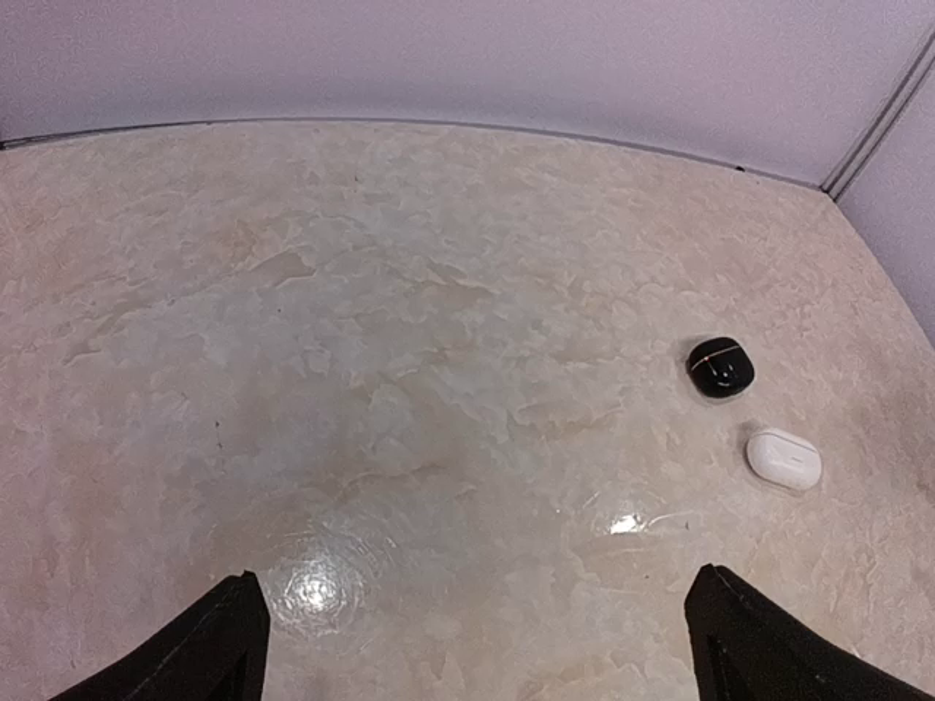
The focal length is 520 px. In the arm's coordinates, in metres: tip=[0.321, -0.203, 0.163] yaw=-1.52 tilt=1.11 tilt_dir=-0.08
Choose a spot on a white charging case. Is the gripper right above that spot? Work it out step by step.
White charging case: pixel (783, 459)
Where the gripper would land: (394, 650)
Offset right in the image ≈ 0.254 m
Offset up in the image ≈ 0.105 m
Image right, in the arm's axes = (cos(yaw), sin(yaw)) = (cos(-1.52), sin(-1.52)) = (0.051, -0.999)
Image up, in the arm's axes = (-sin(yaw), cos(yaw)) = (0.999, 0.051)
Move = offset right × image right + offset up × image up = 0.254 × (0.051, -0.999) + 0.105 × (0.999, 0.051) = (0.118, -0.248) m
Goal = tip + move = (0.321, -0.203) + (0.118, -0.248) = (0.439, -0.451) m
Distance to move = √(0.118² + (-0.248)²) = 0.275 m
Lined up (within 0.02 m)? 0.275 ≥ 0.02, so no
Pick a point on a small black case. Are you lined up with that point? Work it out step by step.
Small black case: pixel (719, 364)
Where the gripper would land: (394, 650)
Offset right in the image ≈ 0.216 m
Offset up in the image ≈ 0.179 m
Image right, in the arm's axes = (cos(yaw), sin(yaw)) = (cos(-1.52), sin(-1.52)) = (0.051, -0.999)
Image up, in the arm's axes = (-sin(yaw), cos(yaw)) = (0.999, 0.051)
Move = offset right × image right + offset up × image up = 0.216 × (0.051, -0.999) + 0.179 × (0.999, 0.051) = (0.190, -0.207) m
Goal = tip + move = (0.321, -0.203) + (0.190, -0.207) = (0.511, -0.410) m
Distance to move = √(0.190² + (-0.207)²) = 0.281 m
Lined up (within 0.02 m)? 0.281 ≥ 0.02, so no
